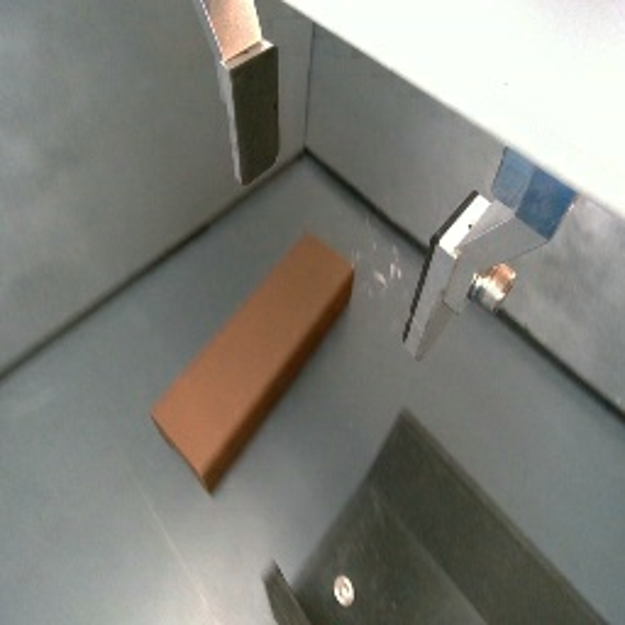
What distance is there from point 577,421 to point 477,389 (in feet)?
0.22

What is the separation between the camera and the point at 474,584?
0.20 m

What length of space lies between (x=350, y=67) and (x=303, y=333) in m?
0.21

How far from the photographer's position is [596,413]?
0.859 feet

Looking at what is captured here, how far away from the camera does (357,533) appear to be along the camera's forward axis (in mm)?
217

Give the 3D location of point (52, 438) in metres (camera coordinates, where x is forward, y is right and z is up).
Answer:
(0.245, -0.164, -0.060)

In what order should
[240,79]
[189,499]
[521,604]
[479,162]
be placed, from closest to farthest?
[240,79]
[521,604]
[189,499]
[479,162]

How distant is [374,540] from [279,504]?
0.06m

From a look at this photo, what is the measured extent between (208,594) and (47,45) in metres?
0.29

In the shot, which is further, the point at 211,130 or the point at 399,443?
the point at 211,130

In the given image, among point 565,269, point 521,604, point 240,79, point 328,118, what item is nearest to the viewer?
point 240,79

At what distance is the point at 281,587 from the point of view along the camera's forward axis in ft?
0.48

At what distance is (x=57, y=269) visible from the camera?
27.3 cm

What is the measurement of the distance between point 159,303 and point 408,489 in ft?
0.68

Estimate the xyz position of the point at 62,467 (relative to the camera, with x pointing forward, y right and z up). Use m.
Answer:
(0.237, -0.152, -0.072)

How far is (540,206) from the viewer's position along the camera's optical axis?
3.50 inches

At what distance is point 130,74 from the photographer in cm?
29.3

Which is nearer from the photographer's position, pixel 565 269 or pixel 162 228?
pixel 565 269

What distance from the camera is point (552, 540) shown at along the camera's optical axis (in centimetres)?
22.3

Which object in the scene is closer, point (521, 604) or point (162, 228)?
point (521, 604)

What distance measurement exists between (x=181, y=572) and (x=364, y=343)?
6.43 inches

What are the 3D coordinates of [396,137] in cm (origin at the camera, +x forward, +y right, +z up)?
(33.4, 8.0, 11.6)

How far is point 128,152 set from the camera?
0.29 m
